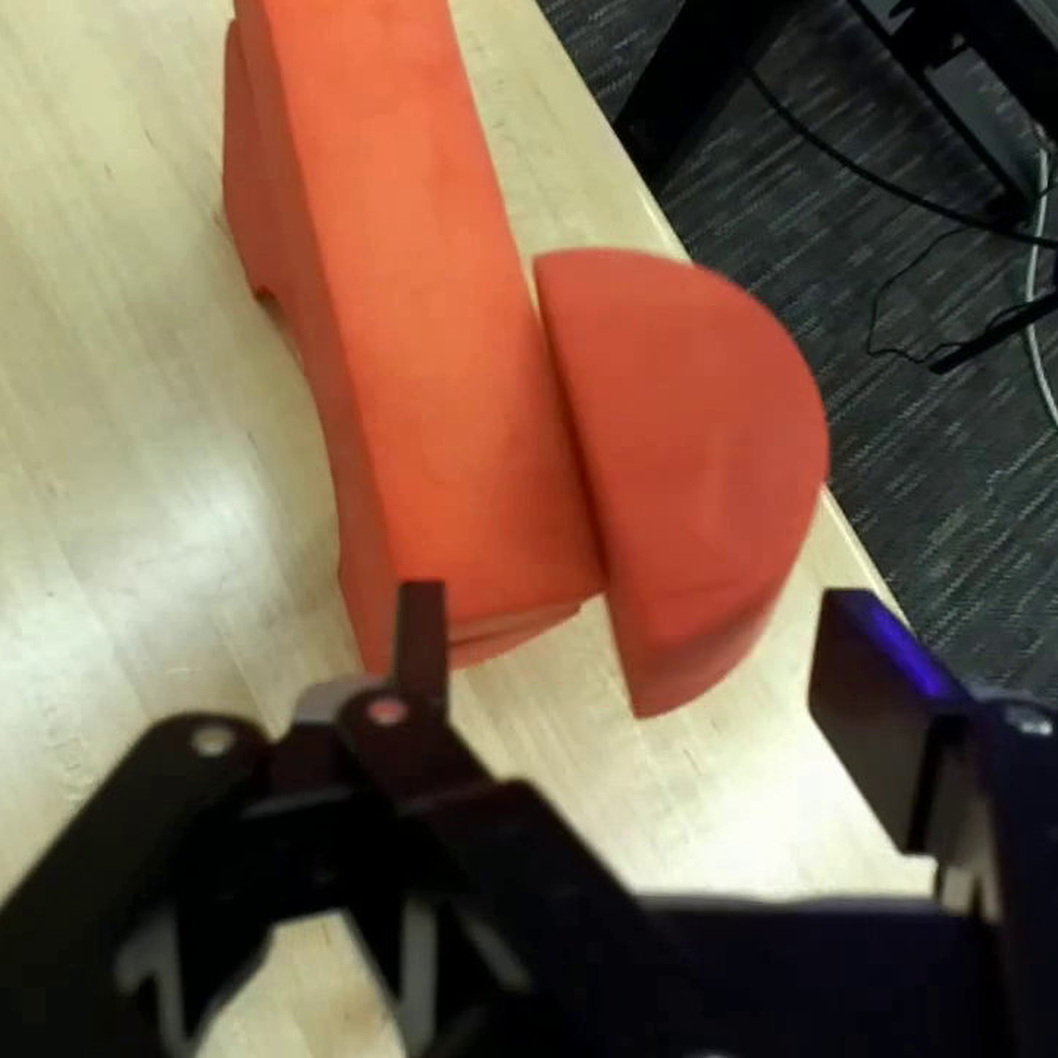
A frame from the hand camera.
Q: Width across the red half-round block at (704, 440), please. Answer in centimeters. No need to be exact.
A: 4 centimeters
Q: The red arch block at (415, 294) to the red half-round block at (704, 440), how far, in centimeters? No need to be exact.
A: 6 centimeters
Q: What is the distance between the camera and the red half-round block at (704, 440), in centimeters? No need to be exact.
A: 18 centimeters
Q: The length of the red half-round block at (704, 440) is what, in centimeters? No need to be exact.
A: 7 centimeters
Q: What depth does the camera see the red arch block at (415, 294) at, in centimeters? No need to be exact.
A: 20 centimeters
